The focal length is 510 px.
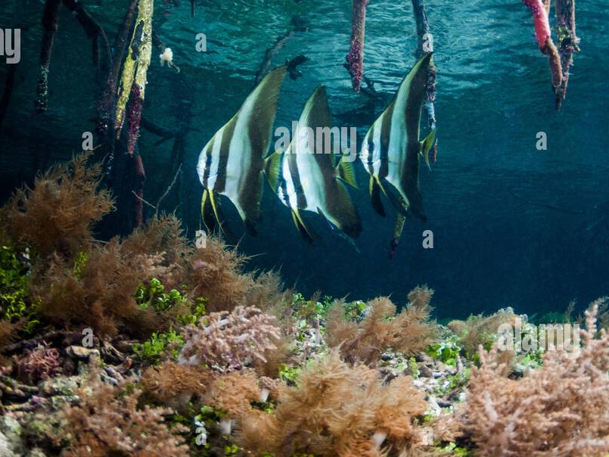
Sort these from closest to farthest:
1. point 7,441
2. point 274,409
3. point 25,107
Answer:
point 7,441, point 274,409, point 25,107

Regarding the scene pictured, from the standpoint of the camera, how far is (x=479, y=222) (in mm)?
59816

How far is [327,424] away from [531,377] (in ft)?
4.08

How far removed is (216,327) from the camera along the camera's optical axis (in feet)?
11.7

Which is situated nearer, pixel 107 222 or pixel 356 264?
pixel 107 222

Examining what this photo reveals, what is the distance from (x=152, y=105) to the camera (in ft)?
79.5

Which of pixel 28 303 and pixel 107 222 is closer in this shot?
pixel 28 303

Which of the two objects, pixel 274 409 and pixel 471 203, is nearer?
pixel 274 409

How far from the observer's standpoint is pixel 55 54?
712 inches

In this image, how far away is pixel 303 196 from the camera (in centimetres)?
369

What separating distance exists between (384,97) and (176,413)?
6.19 m

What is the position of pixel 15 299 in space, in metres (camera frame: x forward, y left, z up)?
(3.57, 1.97, -0.47)

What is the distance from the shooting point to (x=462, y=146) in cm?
2942

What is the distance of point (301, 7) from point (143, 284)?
1251 cm

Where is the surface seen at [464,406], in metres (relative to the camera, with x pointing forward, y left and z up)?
(3.24, -0.99, -1.09)

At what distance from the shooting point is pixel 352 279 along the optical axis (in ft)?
121

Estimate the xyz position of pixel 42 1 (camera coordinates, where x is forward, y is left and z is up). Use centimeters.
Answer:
(1498, 797, 694)

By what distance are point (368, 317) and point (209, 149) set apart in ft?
8.48

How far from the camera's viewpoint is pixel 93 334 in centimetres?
363

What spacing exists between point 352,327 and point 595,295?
36.0m

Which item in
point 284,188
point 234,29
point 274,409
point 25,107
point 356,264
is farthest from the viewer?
point 356,264

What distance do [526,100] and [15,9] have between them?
19.9m

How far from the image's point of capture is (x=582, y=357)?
321 centimetres
